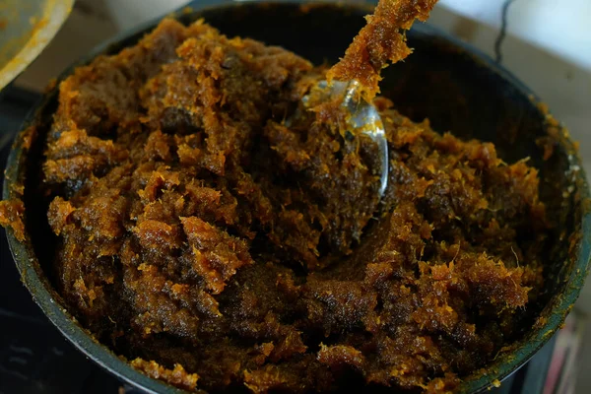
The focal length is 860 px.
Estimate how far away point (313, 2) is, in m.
0.485
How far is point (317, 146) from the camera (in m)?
0.425
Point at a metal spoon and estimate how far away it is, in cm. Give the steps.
Location: (359, 119)
Endpoints: (333, 81), (387, 185)
Size in the image = √((387 - 333)² + (185 - 81)²) = 117 px
Physical size ≈ 5.8 cm
Distance from the camera = focal length × physical size / size in the image = 860 × 5.8 / 117 = 42.6 cm
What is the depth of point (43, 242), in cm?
40.4
